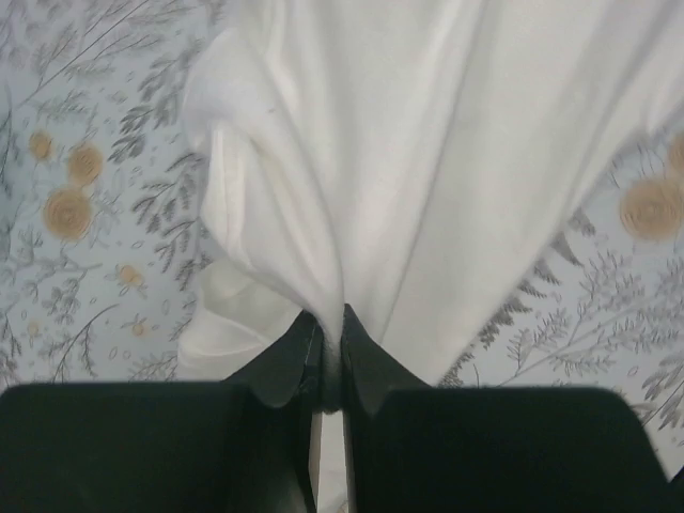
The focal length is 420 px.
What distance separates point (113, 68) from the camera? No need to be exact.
12 inches

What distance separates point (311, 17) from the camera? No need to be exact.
10 inches

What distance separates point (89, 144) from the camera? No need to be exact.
12 inches

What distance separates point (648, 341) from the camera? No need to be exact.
11 inches

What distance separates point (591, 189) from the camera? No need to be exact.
10 inches

